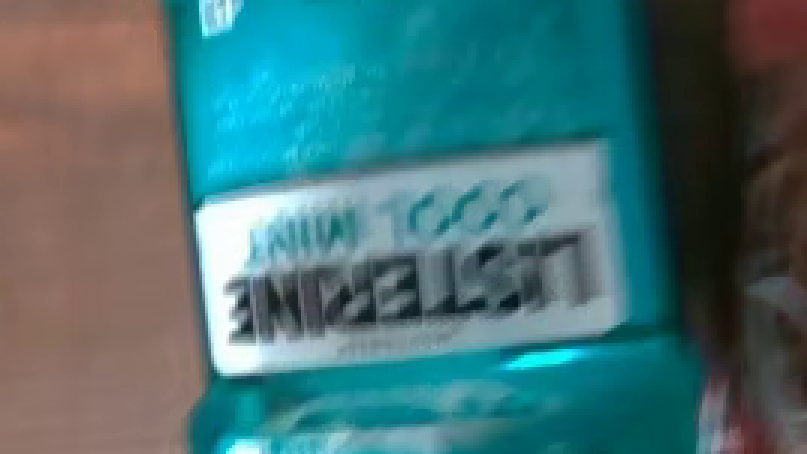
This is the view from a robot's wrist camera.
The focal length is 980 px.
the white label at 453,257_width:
2cm
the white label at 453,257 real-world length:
6cm
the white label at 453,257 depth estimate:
12cm
